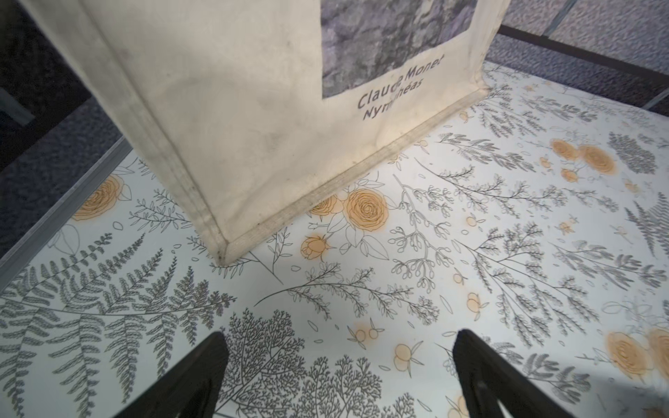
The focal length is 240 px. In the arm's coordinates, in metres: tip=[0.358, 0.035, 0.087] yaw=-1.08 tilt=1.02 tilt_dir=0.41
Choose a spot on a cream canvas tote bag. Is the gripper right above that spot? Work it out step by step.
Cream canvas tote bag: pixel (261, 99)
Where the gripper would land: (323, 347)
Error right in the image ~ -0.043 m
Error up in the image ~ 0.099 m
Image right, in the arm's axes = (cos(yaw), sin(yaw)) = (cos(-1.08), sin(-1.08)) = (0.471, -0.882)
Image up, in the arm's axes = (-sin(yaw), cos(yaw)) = (0.882, 0.471)
Move = error right * image right + error up * image up = -0.043 * (0.471, -0.882) + 0.099 * (0.882, 0.471) = (0.067, 0.085) m
Goal = tip + move = (0.358, 0.035) + (0.067, 0.085) = (0.425, 0.120) m
Length of the move = sqrt(0.067**2 + 0.085**2) = 0.108 m
Lined up (within 0.02 m)? 0.108 >= 0.02, so no
